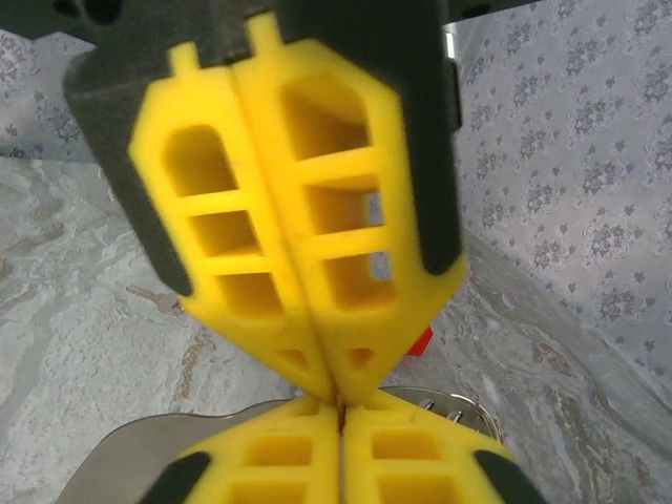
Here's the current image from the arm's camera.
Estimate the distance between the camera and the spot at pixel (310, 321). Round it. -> About 7 centimetres.
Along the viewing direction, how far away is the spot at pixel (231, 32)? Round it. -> About 5 centimetres.
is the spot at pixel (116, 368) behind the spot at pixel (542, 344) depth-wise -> Nope.
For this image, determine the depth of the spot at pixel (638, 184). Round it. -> About 52 centimetres.
